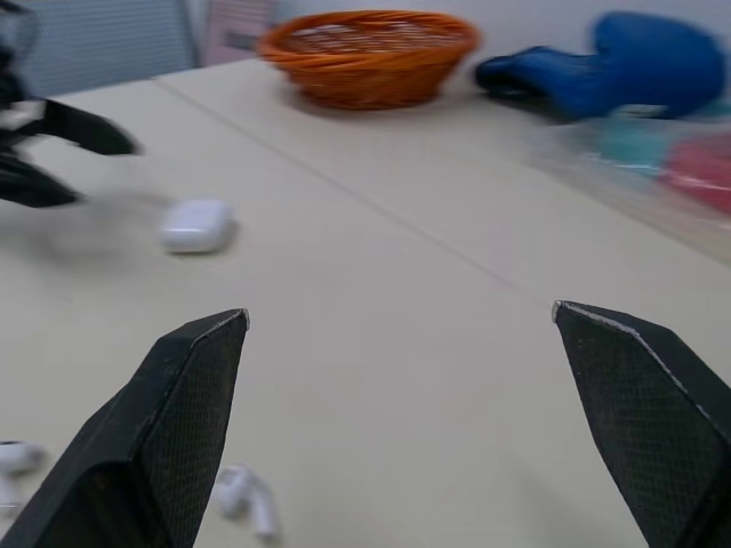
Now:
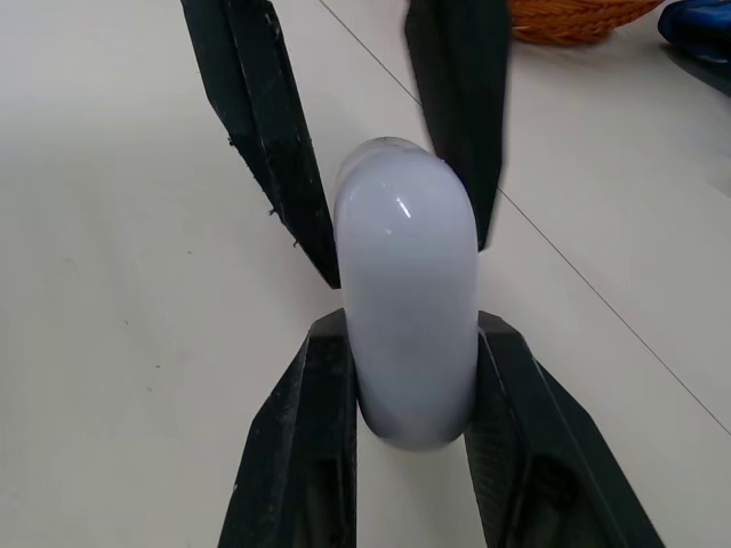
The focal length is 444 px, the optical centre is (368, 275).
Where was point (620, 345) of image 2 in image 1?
[450, 265]
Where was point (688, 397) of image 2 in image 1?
[502, 285]
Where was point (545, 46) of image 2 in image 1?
[391, 110]
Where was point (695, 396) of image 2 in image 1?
[507, 283]
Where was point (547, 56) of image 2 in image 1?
[393, 115]
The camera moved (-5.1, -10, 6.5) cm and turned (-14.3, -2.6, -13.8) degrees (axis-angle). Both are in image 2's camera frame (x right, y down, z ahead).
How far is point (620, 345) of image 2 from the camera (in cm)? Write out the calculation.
In image 1: (450, 265)
Lens distortion: small
Corrected for the turn = (450, 265) rotated by (14.3, 2.6, 13.8) degrees = (488, 175)
Disparity in y = 175 − 345 = -170 px
Pixels from centre = 175 − 275 = -100 px
Depth = (focal length × move down − pixels from centre × move ahead) / disparity = (444 × (-10) − (-100) × 6.5) / (-170) = (-4440 − (-650)) / (-170) = -3790 / (-170) = 22.3 cm
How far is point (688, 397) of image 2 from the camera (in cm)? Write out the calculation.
In image 1: (502, 285)
Lens distortion: small
Corrected for the turn = (502, 285) rotated by (14.3, 2.6, 13.8) degrees = (534, 209)
Disparity in y = 209 − 397 = -188 px
Pixels from centre = 209 − 275 = -66 px
Depth = (focal length × move down − pixels from centre × move ahead) / disparity = (444 × (-10) − (-66) × 6.5) / (-188) = (-4440 − (-429)) / (-188) = -4011 / (-188) = 21.3 cm
